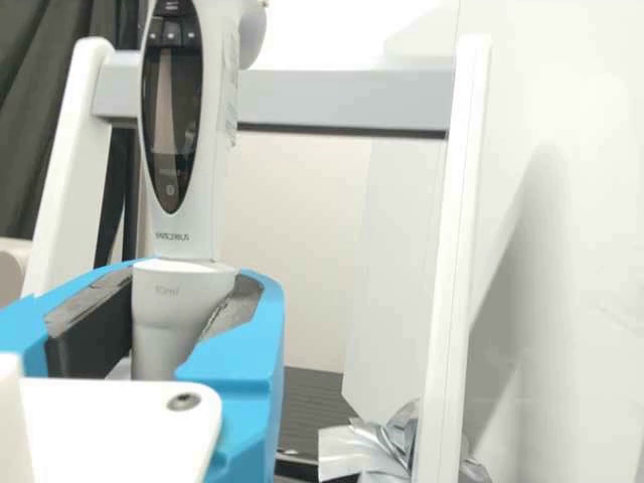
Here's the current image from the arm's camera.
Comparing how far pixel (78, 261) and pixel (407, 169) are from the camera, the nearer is pixel (78, 261).
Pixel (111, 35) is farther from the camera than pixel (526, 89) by 802 millimetres.
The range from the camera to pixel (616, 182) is 247 millimetres.
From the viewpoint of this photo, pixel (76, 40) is 1060 millimetres away.
